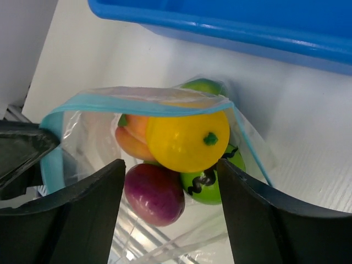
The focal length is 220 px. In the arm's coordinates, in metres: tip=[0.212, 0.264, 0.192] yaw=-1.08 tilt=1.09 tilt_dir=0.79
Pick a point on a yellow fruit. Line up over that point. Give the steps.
Yellow fruit: pixel (187, 140)
Where the gripper would land: (194, 163)
Error right in the image: about -0.002 m
Error up in the image: about 0.019 m
Image right, in the arm's axes = (cos(yaw), sin(yaw)) = (cos(-1.08), sin(-1.08)) = (0.471, -0.882)
Image up, in the arm's axes = (-sin(yaw), cos(yaw)) = (0.882, 0.471)
Move = error right * image right + error up * image up = -0.002 * (0.471, -0.882) + 0.019 * (0.882, 0.471) = (0.016, 0.011) m
New position = tip + move = (0.212, 0.264) + (0.016, 0.011) = (0.228, 0.275) m
Length of the move = sqrt(0.016^2 + 0.011^2) = 0.019 m
Already lined up (within 0.02 m)? 0.019 < 0.02, so yes
